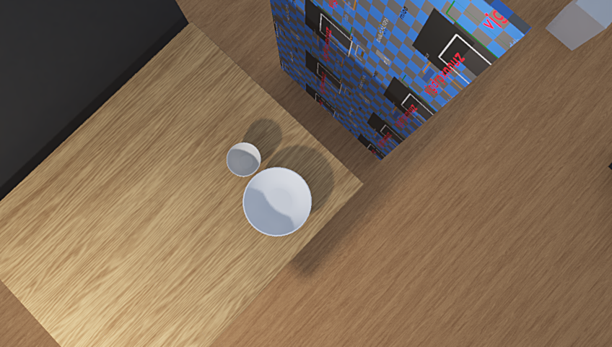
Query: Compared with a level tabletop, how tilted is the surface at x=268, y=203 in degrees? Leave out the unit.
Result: 0
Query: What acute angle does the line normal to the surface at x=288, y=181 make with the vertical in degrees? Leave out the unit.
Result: 36
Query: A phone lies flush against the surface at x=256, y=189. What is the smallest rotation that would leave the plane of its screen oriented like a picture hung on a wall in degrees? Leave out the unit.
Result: 51
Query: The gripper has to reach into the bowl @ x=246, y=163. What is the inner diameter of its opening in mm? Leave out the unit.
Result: 94
